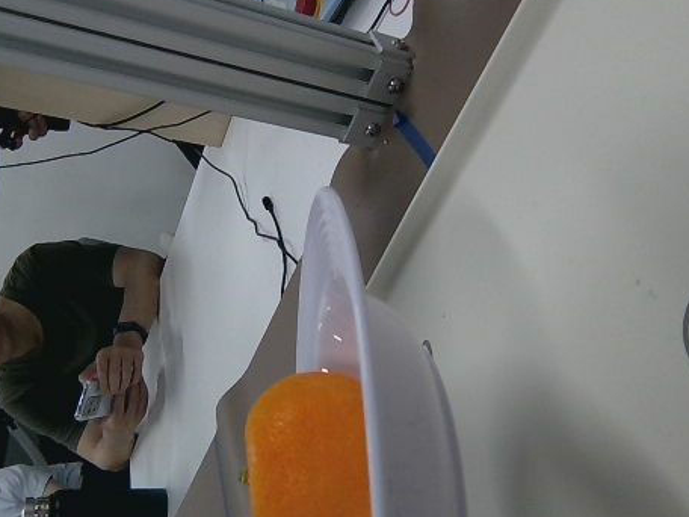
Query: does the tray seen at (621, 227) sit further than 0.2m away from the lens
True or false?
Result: true
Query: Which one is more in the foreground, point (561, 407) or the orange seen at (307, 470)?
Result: the orange seen at (307, 470)
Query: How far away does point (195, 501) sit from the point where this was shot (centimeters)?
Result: 75.7cm
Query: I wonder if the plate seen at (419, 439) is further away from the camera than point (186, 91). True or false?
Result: false
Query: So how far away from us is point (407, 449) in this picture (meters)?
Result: 0.161m
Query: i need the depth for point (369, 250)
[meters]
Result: 0.461m
